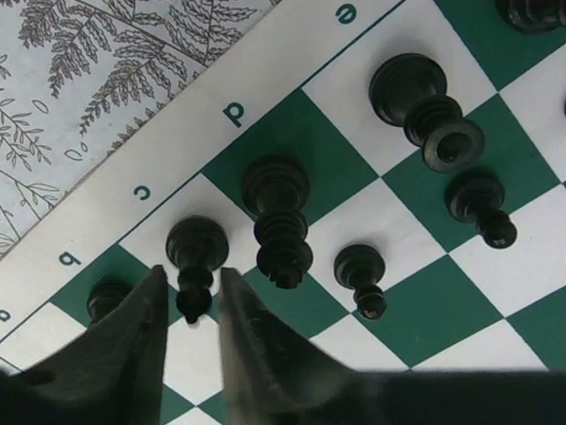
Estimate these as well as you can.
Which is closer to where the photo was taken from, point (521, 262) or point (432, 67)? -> Point (432, 67)
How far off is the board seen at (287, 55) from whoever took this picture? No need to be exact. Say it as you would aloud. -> Fourteen centimetres
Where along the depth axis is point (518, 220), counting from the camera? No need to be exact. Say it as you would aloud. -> Seventeen centimetres
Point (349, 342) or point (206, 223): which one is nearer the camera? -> Point (206, 223)
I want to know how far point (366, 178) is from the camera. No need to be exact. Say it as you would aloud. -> Sixteen centimetres
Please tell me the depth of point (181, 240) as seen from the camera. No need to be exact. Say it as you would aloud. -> Sixteen centimetres
